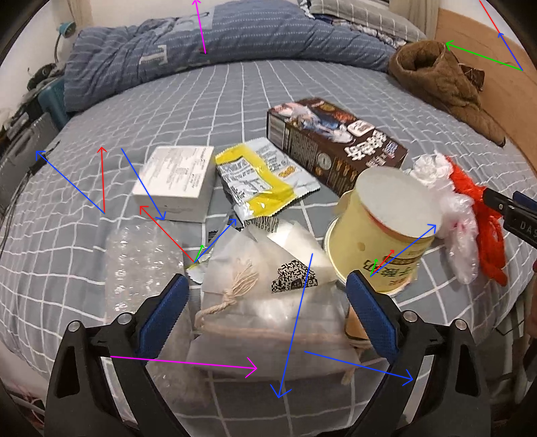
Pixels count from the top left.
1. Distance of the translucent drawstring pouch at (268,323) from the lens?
10.9 cm
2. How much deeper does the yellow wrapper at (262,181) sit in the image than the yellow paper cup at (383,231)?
10.4 cm
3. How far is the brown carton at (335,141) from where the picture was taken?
18.6 cm
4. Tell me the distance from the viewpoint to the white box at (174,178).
17.3 cm
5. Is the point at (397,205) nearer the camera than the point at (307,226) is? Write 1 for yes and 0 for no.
1
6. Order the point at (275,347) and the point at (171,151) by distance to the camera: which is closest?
the point at (275,347)
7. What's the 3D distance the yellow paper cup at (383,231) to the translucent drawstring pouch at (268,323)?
8.2 cm
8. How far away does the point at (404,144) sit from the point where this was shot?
26.2 cm
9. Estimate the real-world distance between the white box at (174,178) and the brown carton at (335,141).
15.7 cm
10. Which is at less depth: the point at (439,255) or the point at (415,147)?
the point at (439,255)
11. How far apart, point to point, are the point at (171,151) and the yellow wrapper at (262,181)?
10.1 cm
